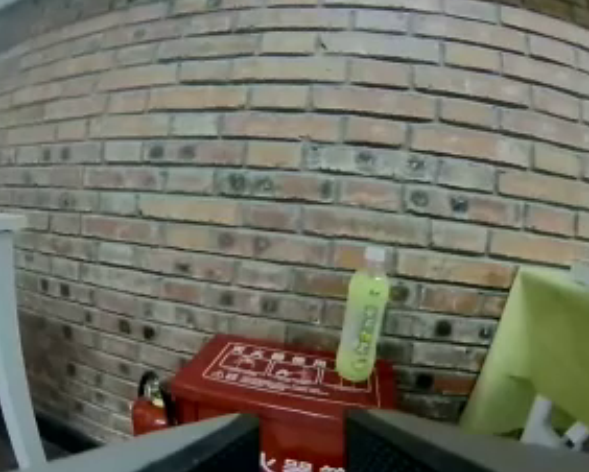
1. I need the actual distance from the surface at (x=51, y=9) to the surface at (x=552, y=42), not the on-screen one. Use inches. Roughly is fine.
51
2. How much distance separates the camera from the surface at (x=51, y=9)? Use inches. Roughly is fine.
27
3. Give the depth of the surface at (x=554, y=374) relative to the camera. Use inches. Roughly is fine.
15
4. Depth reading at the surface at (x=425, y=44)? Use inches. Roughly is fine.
21
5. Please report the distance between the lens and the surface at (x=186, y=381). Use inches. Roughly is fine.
17
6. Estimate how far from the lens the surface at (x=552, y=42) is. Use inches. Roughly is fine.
19
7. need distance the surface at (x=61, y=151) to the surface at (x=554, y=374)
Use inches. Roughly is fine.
45
